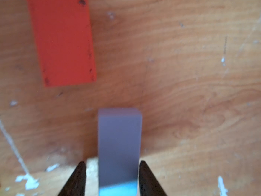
1. fingertips to the blue block seen at [119, 143], full move in tool frame pls
Answer in millimetres. Just the number. Positive means right and up and forward.
[4, 28, -5]
